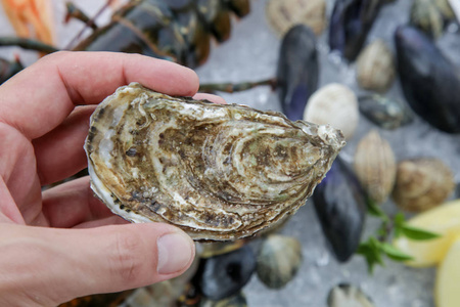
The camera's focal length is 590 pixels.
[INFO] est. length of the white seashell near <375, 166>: 4 centimetres.
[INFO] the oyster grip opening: 5 centimetres.
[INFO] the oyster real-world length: 9 centimetres.
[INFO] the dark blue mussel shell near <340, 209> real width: 3 centimetres.
